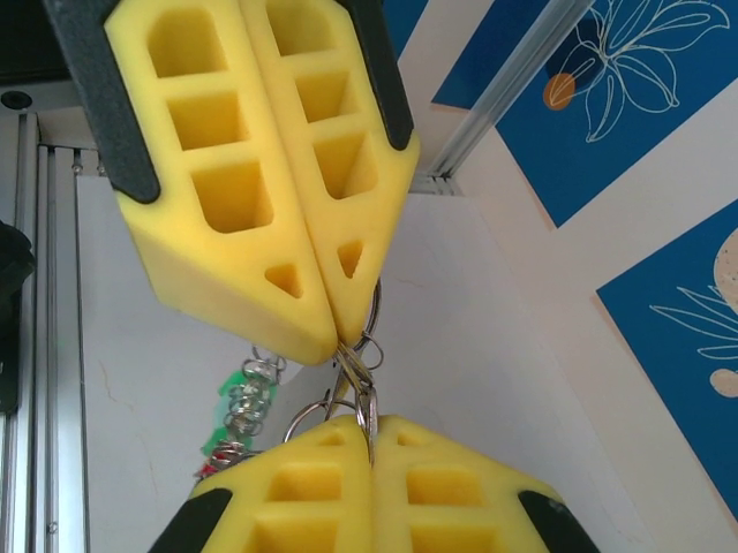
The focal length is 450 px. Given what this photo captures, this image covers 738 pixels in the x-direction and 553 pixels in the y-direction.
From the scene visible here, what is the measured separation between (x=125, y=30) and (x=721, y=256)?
70.6cm

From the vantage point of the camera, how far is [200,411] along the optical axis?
19.61 inches

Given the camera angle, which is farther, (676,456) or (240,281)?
(676,456)

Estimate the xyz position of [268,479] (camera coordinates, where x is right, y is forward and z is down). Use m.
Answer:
(-0.015, 0.067, 0.030)

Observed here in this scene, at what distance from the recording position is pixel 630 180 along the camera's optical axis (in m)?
0.667

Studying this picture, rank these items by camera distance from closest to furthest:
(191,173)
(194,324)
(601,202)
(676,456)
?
(191,173), (194,324), (676,456), (601,202)

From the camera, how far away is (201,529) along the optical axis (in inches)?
2.17

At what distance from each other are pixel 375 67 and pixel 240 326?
0.168ft

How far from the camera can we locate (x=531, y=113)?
812 millimetres

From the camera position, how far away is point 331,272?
7.3 centimetres

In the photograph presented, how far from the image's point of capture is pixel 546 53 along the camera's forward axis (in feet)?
2.521

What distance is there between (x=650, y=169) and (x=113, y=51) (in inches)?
29.01

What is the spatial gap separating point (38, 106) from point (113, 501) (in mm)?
435

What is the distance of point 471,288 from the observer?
791 mm

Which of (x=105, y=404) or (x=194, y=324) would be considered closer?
(x=105, y=404)

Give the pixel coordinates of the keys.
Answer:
(367, 404)

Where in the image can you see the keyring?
(375, 309)

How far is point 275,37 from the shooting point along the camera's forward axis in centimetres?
7.7

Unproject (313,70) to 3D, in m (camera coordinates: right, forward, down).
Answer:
(-0.009, 0.075, -0.034)
